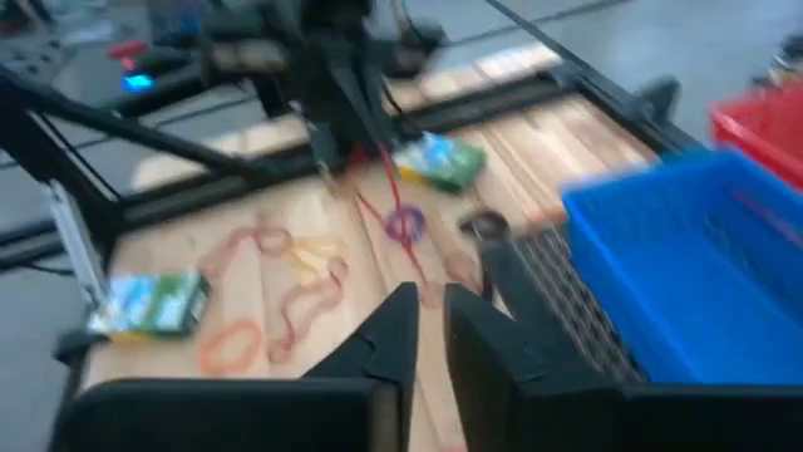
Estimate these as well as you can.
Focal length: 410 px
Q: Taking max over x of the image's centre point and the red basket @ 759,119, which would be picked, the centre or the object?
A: the object
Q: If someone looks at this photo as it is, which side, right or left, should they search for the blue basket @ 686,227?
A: right
